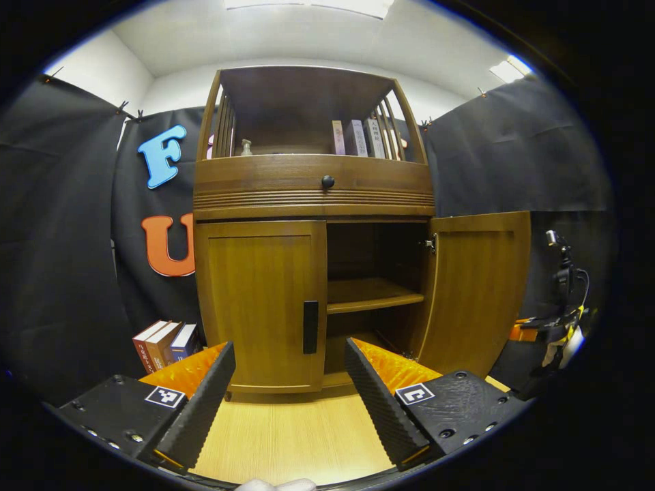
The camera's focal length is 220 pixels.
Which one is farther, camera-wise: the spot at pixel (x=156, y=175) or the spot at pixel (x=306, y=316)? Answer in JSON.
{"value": "spot at pixel (x=156, y=175)"}
